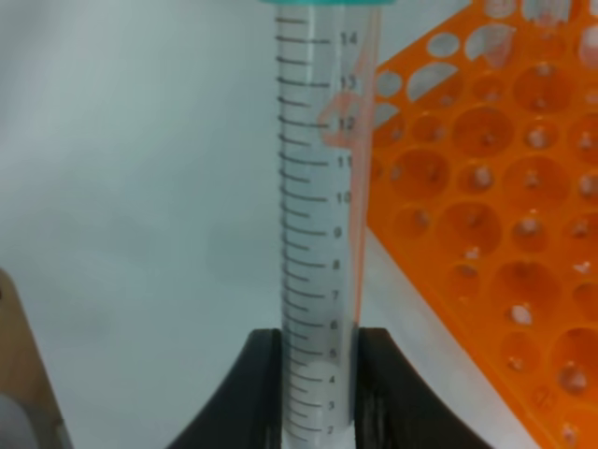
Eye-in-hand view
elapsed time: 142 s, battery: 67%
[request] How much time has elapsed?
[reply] 142 s
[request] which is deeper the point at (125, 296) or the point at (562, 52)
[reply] the point at (125, 296)
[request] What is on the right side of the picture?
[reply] An orange rack with round holes
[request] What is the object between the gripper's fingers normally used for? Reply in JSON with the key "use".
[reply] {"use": "holding and measuring liquid samples"}
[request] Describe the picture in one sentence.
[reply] A black gripper holds a clear tube with numbered markings upright above a pale surface, with an orange rack full of round holes to the right.
